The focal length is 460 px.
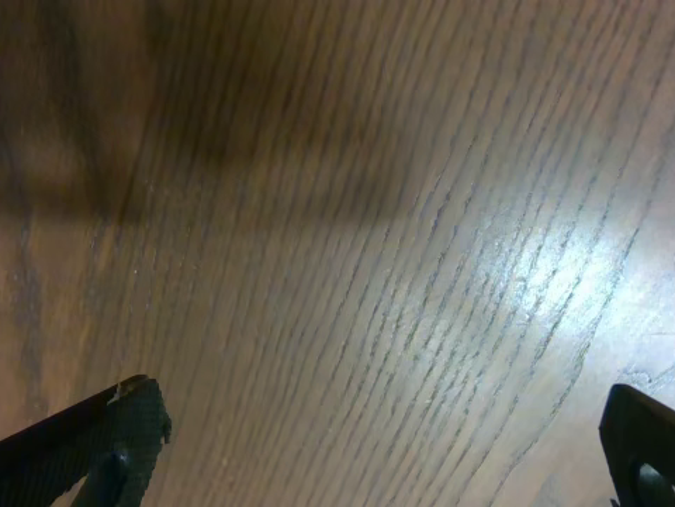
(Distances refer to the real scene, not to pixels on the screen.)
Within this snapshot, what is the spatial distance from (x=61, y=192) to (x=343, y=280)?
8.4 centimetres

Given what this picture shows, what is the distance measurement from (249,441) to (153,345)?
0.05 m

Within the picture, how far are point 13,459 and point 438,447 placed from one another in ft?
0.46

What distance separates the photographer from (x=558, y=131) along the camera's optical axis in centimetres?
13.0

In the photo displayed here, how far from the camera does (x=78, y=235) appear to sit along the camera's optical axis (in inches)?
5.46

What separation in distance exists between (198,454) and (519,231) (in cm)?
13.6

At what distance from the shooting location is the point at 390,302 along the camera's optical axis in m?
0.15

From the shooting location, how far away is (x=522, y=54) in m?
0.12

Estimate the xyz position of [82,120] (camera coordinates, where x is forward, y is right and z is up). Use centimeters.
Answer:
(12.7, -6.8, 3.6)

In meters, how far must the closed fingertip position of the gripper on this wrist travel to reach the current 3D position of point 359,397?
0.07

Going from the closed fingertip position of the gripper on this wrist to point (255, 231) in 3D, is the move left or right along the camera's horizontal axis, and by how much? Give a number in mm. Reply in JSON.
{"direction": "left", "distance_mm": 32}

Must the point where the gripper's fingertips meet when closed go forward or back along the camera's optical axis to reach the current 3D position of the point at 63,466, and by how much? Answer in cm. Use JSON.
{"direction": "back", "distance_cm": 2.2}

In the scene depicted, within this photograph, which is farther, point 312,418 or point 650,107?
point 312,418

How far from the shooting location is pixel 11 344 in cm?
15.1

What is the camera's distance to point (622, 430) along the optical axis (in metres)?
0.08

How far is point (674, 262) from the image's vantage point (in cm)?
14.6

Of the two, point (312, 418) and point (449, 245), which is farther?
point (312, 418)

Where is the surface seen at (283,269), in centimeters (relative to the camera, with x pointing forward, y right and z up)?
(14.4, -1.6, -0.5)

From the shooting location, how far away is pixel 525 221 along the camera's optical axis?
0.457 feet

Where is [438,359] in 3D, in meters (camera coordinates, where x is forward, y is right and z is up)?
(0.157, 0.035, -0.037)

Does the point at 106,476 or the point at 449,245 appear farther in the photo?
the point at 449,245

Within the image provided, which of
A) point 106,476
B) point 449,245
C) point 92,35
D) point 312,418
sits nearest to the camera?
point 106,476

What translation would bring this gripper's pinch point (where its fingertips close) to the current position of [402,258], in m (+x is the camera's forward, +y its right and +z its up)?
(0.048, 0.013, 0.033)

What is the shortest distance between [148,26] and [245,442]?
13.5cm

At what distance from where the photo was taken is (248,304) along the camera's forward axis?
0.484 ft

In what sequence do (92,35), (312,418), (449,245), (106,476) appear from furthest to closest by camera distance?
(312,418) → (449,245) → (92,35) → (106,476)

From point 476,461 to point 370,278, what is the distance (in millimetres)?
90
